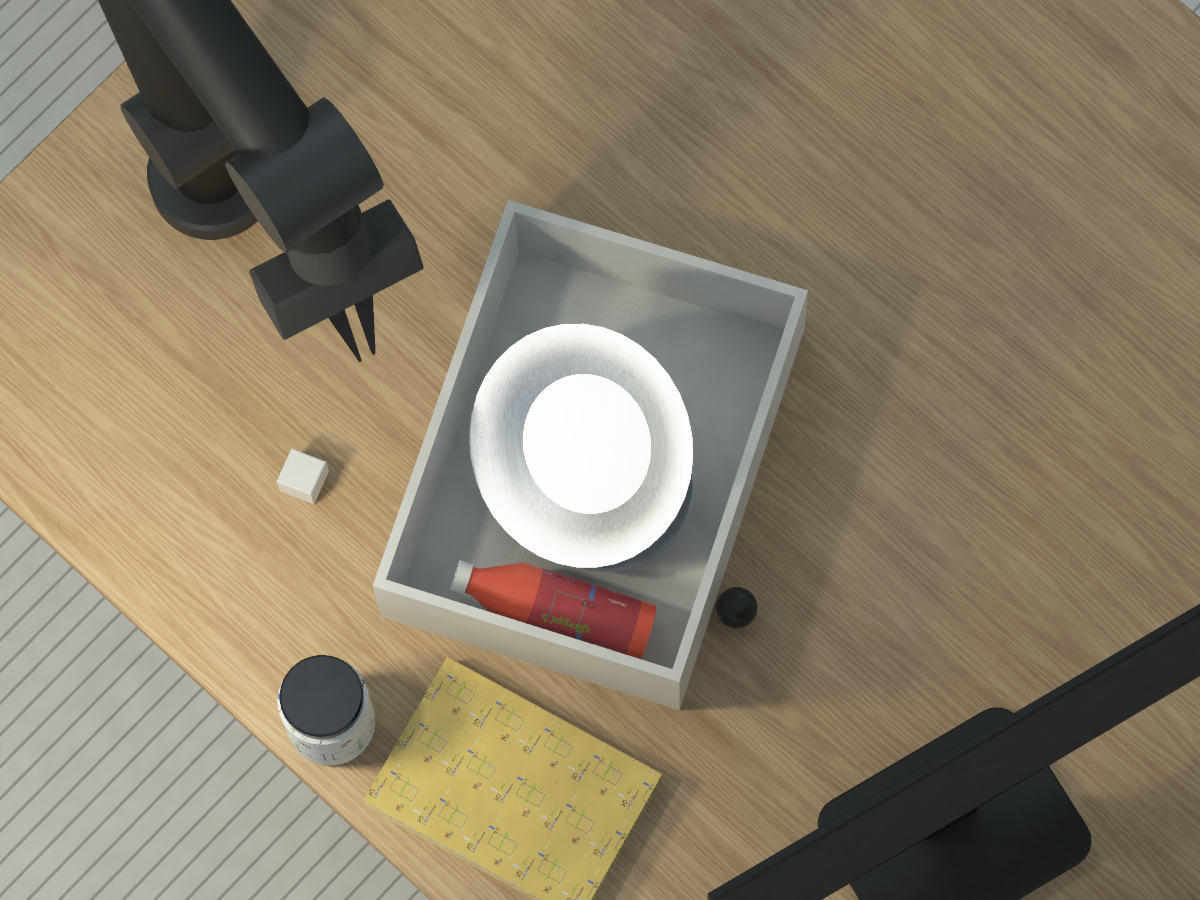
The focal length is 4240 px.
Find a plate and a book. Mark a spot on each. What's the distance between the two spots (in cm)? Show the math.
Plate: pixel (581, 445), depth ≈ 399.6 cm
Book: pixel (512, 788), depth ≈ 398.5 cm
Gap in the image plane ≈ 32.9 cm
Depth gap = 399.6 - 398.5 = 1.1 cm
Straight-line distance = √(gap in the image plane² + depth gap²) = √(32.9² + 1.1²) = 32.9 cm
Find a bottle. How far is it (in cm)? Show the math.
Pixel: (560, 605)
Opposite edges: (456, 571), (649, 631)
Size in pixels = √((649 - 456)² + (631 - 571)²) = 202 px
Actual size ≈ 19.0 cm
Depth = focal length · actual size / size in pixels = 4240 · 19.0 / 202 = 398.8 cm
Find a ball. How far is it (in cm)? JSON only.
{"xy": [736, 607], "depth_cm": 401.6}
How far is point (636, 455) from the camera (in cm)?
397.4
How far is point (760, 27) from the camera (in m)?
4.22
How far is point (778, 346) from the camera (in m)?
4.12
